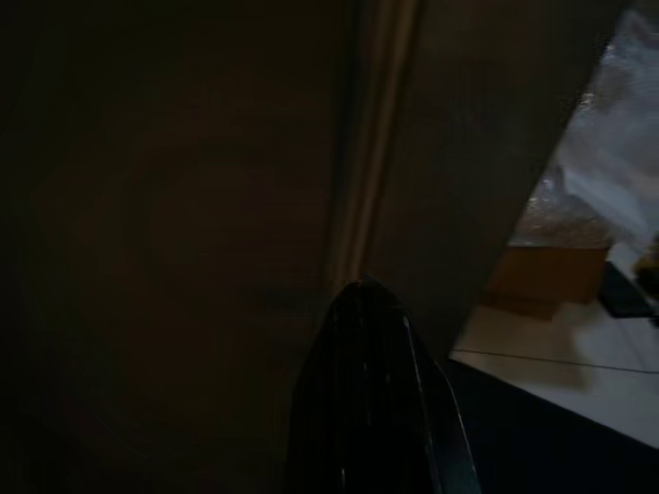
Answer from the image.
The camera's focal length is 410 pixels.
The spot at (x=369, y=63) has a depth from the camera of 8 centimeters.
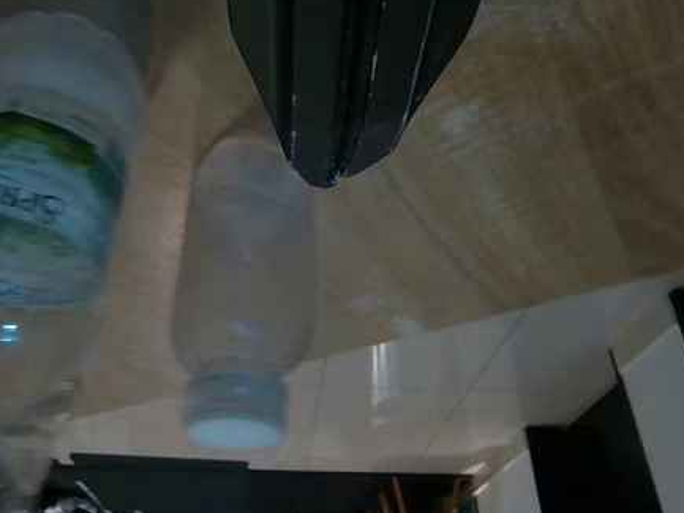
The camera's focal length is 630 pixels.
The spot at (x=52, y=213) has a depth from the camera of 17 centimeters.
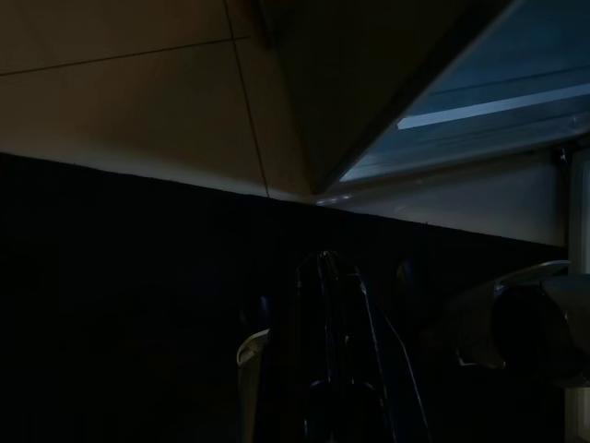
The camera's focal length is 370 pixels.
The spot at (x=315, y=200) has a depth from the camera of 66 centimeters.
